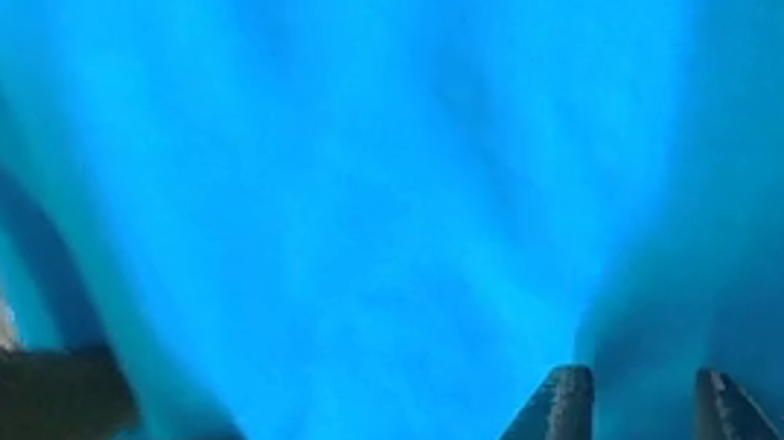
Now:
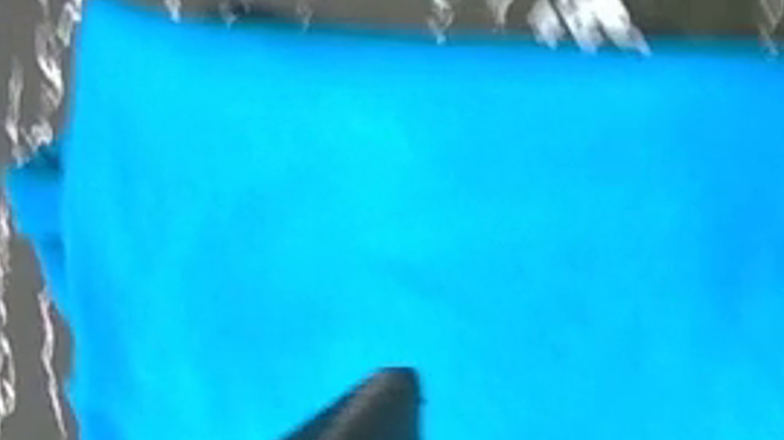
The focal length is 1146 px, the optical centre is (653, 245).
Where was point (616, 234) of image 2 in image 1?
[370, 393]
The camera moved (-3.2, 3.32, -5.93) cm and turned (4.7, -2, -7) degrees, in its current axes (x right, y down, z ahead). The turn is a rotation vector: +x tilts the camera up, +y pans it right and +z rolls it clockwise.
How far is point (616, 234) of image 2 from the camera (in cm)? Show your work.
Match in image 1: (370, 393)
Lens distortion: small
Corrected for the turn = (370, 393) rotated by (-4.7, 2, 7) degrees = (387, 454)
Shift in x = 387 - 616 = -229 px
Pixels from centre = 387 - 653 = -266 px
Depth = (focal length * move right - pixels from centre * move ahead) / shift = (1146 * (-3.2) - (-266) * (-5.93)) / (-229) = (-3667.2 - 1577.38) / (-229) = -5244.58 / (-229) = 22.9 cm
